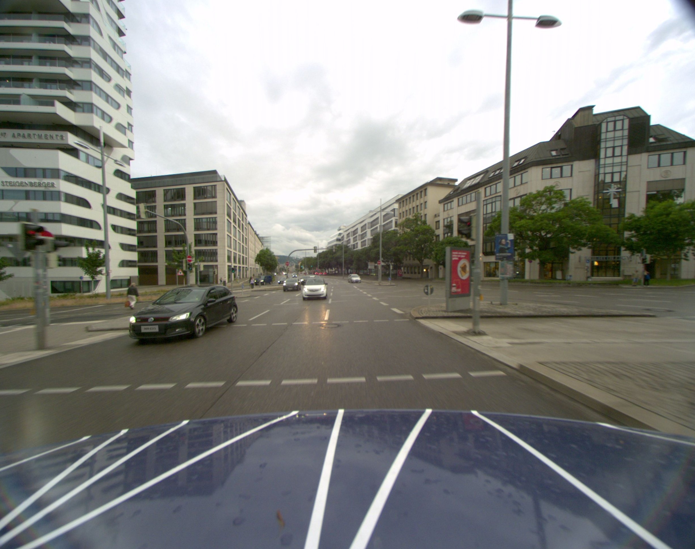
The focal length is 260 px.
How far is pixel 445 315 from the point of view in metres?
9.54

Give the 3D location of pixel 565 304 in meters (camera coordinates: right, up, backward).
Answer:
(11.19, -1.56, -13.63)

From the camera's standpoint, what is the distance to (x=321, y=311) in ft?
41.7

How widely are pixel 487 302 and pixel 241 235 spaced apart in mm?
76889

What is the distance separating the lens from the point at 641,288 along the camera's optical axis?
2305cm

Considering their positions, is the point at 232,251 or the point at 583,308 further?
the point at 232,251

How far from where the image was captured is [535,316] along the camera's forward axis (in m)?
9.20

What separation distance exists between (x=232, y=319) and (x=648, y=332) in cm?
1253

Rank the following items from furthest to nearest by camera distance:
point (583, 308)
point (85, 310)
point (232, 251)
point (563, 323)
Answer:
point (232, 251) → point (85, 310) → point (583, 308) → point (563, 323)

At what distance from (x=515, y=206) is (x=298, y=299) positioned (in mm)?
34243

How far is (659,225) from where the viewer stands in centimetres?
2916

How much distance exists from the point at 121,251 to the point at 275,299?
44283 mm

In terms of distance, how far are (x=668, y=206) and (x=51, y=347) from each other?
50258mm

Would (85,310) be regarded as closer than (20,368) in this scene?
No

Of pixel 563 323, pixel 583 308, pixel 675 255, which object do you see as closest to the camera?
pixel 563 323

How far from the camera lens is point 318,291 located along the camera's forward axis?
17758 mm

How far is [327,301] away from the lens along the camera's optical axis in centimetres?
1752

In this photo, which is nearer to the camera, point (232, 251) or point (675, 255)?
point (675, 255)

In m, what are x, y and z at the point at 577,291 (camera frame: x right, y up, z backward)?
(18.26, -1.41, -21.07)

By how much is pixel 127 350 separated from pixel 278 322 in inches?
181

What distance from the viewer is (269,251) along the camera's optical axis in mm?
62043

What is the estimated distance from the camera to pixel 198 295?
9.25 meters

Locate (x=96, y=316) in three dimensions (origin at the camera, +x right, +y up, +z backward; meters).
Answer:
(-13.78, -2.30, -13.76)
